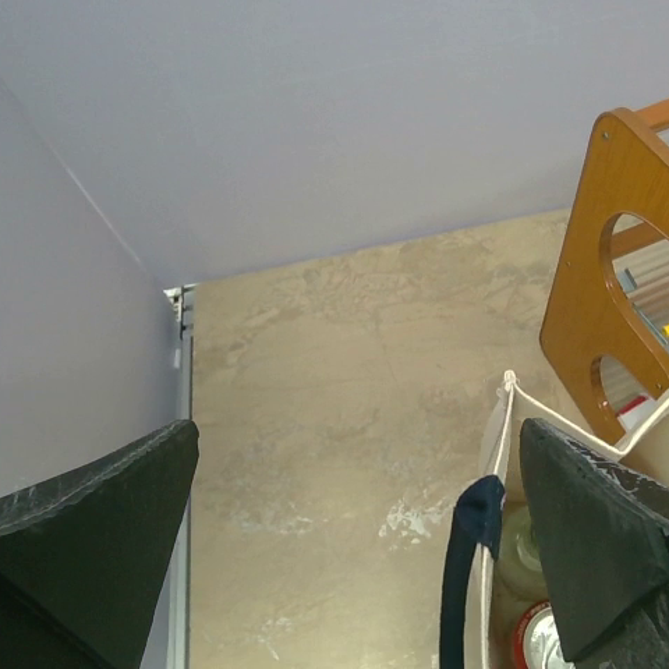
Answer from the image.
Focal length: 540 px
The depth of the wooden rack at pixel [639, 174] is 0.332 m.
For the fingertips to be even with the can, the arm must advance 0.012 m.
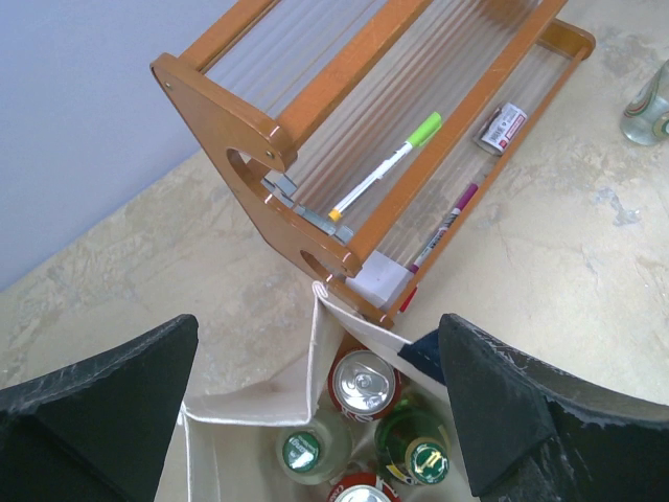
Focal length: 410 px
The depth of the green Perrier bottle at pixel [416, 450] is 0.267 m.
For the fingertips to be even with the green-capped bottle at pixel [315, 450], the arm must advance 0.009 m.
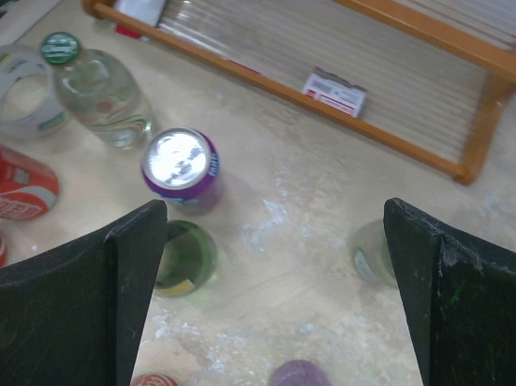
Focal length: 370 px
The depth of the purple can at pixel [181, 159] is 0.303 m.
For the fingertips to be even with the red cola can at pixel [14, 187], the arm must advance 0.106 m.
